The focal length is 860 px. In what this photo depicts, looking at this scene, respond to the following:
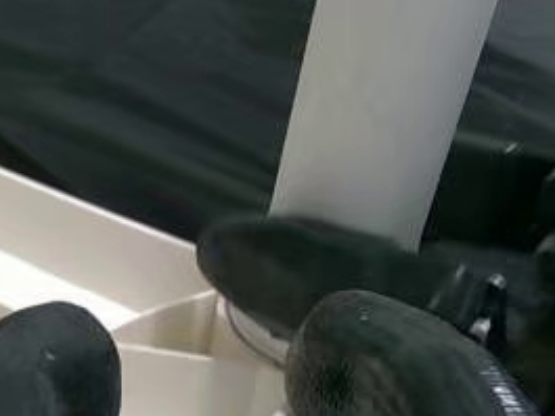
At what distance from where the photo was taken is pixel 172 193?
284mm

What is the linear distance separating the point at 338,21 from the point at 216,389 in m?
0.083

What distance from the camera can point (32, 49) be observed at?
35.7cm

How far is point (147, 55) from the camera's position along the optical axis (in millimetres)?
361

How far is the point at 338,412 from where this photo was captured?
0.085 meters

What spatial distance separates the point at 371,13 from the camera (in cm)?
15.5

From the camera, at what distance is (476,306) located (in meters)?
0.148

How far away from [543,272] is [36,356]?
0.108m

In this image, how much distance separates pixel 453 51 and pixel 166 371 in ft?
0.287

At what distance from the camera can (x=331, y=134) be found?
16.6cm

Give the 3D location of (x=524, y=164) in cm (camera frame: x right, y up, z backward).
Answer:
(4.8, 0.8, -18.1)

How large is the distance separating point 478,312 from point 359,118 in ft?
0.135

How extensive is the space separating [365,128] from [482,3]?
0.028 metres

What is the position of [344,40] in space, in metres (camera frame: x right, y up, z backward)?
(0.011, 0.030, -0.160)

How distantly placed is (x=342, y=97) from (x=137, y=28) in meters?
0.239

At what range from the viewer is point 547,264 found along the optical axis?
16.2 centimetres

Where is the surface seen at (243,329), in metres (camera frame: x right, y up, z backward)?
(-0.008, -0.027, -0.188)

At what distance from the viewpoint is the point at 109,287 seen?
0.223m
